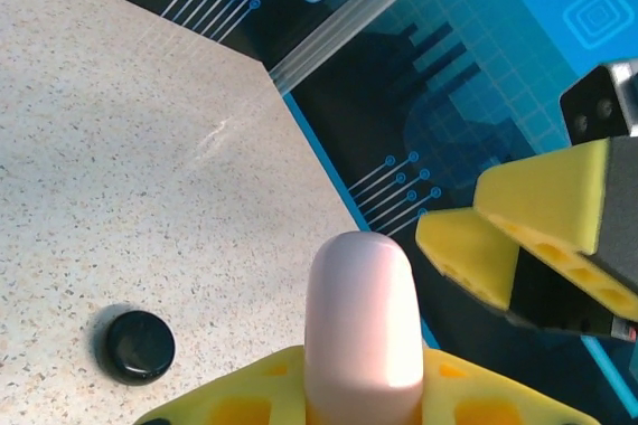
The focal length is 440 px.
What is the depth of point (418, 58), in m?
0.748
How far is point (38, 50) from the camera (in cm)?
37.2
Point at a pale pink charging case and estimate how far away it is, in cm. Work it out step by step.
Pixel: (365, 338)
Endpoints: (305, 357), (422, 357)
Size in the image = 422 - 305 = 117 px
Physical size ≈ 1.9 cm
Distance from the camera = focal length · physical size / size in the image = 440 · 1.9 / 117 = 7.1 cm
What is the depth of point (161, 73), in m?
0.507
